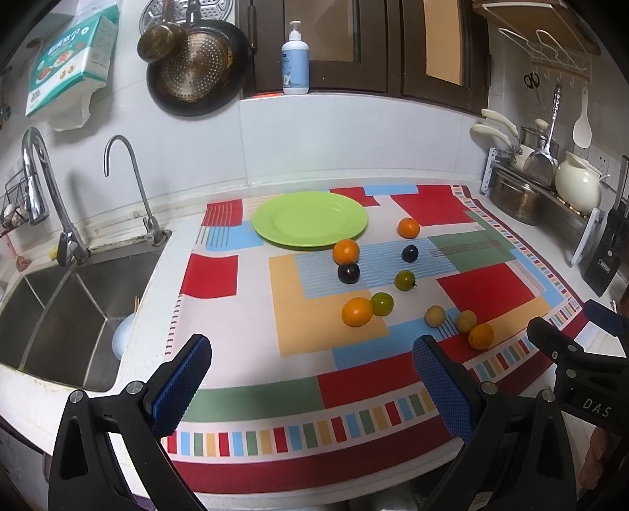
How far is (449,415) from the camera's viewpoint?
2.48 inches

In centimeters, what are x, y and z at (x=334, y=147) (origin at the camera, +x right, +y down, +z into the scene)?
(4.7, -25.2, 53.1)

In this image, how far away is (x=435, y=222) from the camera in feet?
1.58

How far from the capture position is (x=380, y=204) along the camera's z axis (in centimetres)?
54.2

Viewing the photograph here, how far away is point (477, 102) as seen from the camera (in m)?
0.55

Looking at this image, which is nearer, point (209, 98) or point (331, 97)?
point (209, 98)

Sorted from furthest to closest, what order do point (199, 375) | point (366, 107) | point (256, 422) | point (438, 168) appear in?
point (438, 168) → point (366, 107) → point (256, 422) → point (199, 375)

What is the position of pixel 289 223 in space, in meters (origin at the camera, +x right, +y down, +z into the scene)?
(-0.047, -0.060, 0.461)

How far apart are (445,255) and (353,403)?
0.30 metres

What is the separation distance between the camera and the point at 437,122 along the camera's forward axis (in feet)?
1.71

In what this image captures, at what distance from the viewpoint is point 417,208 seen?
20.96 inches

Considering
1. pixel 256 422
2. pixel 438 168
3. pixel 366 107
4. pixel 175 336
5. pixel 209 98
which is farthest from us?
pixel 438 168

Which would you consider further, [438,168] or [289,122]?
[438,168]

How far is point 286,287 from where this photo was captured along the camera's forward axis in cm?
33.0

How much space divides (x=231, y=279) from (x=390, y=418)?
278 mm

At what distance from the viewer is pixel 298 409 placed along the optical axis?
195mm

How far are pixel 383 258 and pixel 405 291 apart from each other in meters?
0.07

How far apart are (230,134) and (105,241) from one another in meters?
0.43

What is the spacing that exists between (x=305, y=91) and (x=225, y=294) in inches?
17.73

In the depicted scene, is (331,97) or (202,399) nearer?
(202,399)

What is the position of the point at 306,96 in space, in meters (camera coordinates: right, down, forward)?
(-0.016, -0.344, 0.446)

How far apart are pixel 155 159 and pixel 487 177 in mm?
929

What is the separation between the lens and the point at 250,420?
184mm
